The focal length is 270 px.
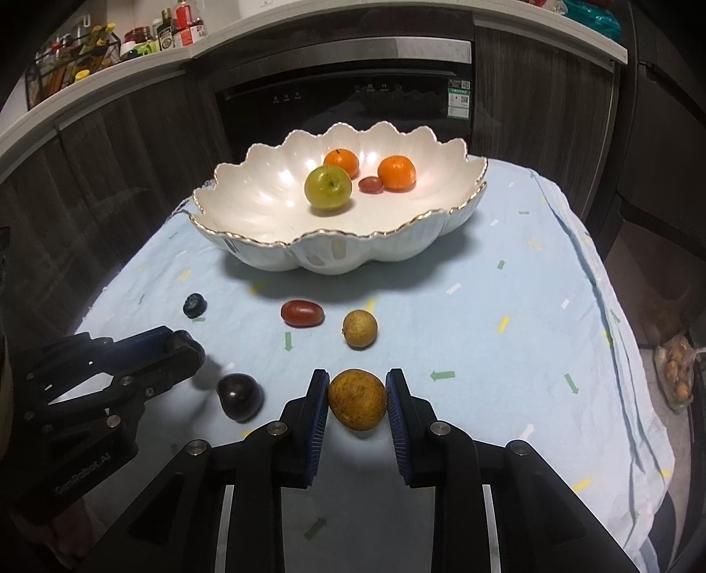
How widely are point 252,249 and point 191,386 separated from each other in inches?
4.13

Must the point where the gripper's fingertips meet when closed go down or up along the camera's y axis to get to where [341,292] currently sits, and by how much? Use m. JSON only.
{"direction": "up", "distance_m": 0.046}

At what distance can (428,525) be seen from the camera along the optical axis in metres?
0.10

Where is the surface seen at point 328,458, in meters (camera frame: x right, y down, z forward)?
(-0.015, 0.081, 0.125)

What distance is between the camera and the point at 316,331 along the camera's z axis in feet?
0.60

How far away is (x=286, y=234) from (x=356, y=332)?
140 millimetres

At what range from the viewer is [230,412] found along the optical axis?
0.13 metres

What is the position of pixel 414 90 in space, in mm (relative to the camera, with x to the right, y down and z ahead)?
(112, -417, 396)

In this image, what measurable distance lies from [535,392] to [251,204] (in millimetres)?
322

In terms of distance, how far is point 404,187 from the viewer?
0.28 m

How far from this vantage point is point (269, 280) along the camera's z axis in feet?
0.72

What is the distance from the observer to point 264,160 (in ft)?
0.98

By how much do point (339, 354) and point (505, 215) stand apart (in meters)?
0.23

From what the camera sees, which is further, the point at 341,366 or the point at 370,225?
the point at 370,225

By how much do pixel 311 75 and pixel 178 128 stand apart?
12.97 inches

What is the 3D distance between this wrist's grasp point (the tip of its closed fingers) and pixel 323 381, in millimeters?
26

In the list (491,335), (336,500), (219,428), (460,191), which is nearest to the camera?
(336,500)

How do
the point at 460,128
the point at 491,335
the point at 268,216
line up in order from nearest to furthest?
the point at 491,335
the point at 268,216
the point at 460,128

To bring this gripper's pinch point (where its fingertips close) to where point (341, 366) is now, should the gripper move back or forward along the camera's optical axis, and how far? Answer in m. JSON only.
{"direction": "forward", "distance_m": 0.033}

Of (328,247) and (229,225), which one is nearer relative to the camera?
(328,247)

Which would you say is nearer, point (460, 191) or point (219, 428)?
point (219, 428)

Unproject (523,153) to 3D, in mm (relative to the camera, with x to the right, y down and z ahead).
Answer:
(350, -318, 424)

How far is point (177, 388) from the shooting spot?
15.6 centimetres

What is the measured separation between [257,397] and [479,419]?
12.5cm

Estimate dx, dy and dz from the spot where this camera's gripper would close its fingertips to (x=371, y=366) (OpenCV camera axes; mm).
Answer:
(7, 1, 31)

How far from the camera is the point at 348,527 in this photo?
0.324ft

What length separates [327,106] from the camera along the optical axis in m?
0.46
